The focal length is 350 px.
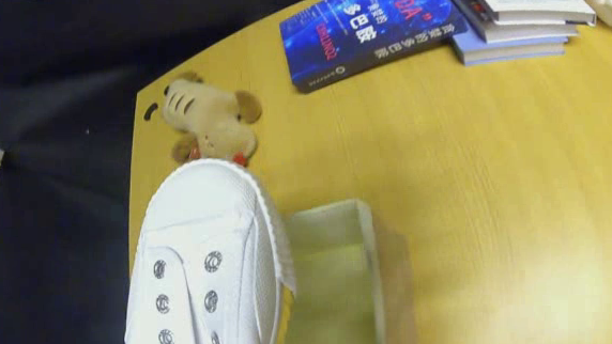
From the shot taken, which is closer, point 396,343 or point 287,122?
point 396,343

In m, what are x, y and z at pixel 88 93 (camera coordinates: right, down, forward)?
(-0.554, -0.266, 0.781)

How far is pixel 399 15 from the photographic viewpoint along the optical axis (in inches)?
17.08

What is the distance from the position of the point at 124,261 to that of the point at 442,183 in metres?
0.877

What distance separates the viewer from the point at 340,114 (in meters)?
0.490

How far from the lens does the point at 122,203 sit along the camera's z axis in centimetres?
95.5

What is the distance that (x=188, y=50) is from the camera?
759 millimetres

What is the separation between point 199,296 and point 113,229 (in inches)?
36.18

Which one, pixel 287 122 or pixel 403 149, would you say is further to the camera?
pixel 287 122

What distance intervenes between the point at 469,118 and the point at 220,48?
1.715 ft

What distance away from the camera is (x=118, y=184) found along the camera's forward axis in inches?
37.61

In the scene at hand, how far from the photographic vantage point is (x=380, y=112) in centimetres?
46.3

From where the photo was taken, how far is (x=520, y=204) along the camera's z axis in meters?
0.338

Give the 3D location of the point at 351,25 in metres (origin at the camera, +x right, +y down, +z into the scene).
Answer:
(0.073, -0.252, 0.477)

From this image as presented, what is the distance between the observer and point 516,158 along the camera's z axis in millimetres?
359

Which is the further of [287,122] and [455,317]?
[287,122]

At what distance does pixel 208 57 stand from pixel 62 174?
0.576 metres

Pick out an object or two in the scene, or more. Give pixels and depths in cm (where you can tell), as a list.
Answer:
- table [522, 185]: 34.4 cm
- open box [387, 302]: 22.1 cm
- white shoe [200, 282]
